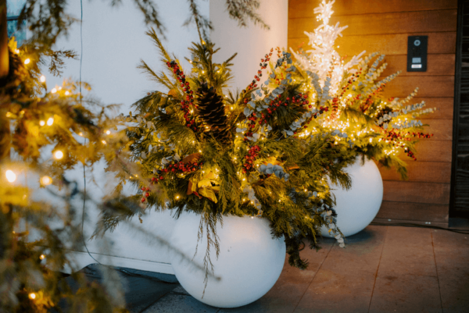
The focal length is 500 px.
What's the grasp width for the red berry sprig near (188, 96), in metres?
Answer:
0.05 m
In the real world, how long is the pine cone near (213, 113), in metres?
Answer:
0.24 m
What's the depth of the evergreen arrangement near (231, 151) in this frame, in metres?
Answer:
1.97 m
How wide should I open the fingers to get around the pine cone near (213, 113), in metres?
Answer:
0.10 m
